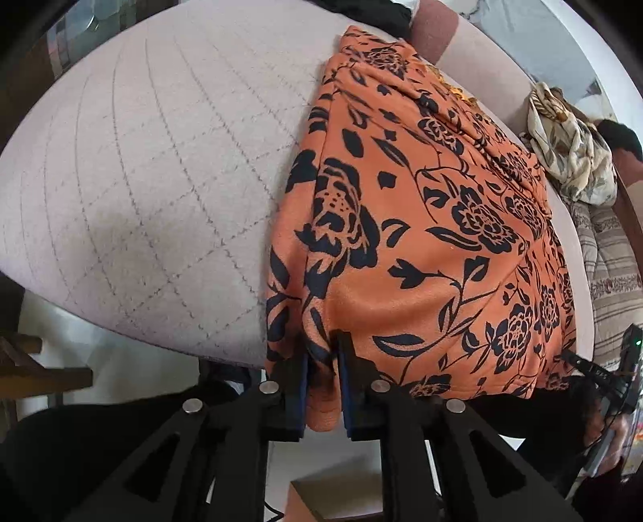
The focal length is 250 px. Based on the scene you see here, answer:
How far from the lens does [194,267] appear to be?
0.11 metres

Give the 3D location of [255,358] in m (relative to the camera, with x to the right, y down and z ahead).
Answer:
(-0.031, 0.040, 0.111)

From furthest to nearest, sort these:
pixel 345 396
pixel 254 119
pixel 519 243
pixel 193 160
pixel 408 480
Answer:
1. pixel 519 243
2. pixel 254 119
3. pixel 193 160
4. pixel 345 396
5. pixel 408 480

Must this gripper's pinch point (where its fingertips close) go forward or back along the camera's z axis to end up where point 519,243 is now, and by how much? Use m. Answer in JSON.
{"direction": "forward", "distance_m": 0.030}

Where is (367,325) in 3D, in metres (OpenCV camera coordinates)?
(0.023, 0.024, 0.117)

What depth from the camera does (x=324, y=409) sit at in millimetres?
106

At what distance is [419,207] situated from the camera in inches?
5.65

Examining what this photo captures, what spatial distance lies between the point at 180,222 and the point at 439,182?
0.17m

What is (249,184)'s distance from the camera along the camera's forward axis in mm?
127

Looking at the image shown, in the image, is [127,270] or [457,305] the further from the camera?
[457,305]

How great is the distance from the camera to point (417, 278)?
12.6 cm

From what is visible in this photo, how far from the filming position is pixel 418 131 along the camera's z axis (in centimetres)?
18.0

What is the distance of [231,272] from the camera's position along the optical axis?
115mm

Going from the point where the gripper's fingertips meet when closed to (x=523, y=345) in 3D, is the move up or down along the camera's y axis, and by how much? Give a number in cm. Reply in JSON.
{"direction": "down", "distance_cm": 3.1}

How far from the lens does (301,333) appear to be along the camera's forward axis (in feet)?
0.35

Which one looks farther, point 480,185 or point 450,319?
point 480,185

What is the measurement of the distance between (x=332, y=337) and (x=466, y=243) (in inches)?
4.41

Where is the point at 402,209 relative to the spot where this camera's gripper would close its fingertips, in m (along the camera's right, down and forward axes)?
(0.049, -0.075, 0.008)

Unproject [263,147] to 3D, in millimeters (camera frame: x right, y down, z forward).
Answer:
(-36, -81, 136)

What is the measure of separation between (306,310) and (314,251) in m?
0.03

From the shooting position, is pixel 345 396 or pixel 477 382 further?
pixel 477 382

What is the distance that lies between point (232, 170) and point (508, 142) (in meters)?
0.48

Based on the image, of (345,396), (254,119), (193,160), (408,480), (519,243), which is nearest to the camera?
(408,480)

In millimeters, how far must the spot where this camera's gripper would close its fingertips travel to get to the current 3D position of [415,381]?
65

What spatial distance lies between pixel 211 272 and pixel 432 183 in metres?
0.15

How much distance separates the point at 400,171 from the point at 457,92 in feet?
1.26

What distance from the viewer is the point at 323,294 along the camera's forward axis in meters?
0.10
